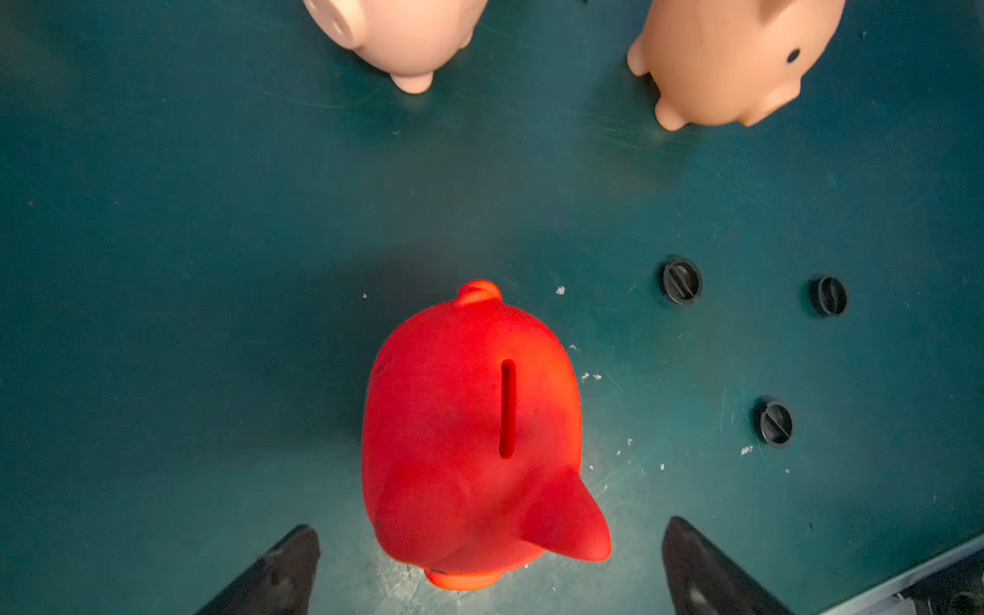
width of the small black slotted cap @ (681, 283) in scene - 0.04 m
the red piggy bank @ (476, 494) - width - 0.09 m
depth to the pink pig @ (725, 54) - 0.21 m
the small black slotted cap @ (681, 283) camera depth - 0.26 m
